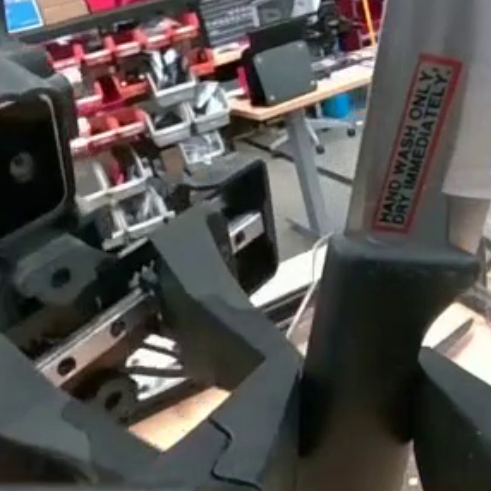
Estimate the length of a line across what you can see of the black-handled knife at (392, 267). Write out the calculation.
Actual size ≈ 2.2 cm
Opposite edges: (327, 252), (471, 285)
Size in the image = √((471 − 327)² + (285 − 252)²) = 148 px
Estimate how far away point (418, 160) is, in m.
0.077
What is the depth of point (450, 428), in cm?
8.0
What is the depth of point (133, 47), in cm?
204.6
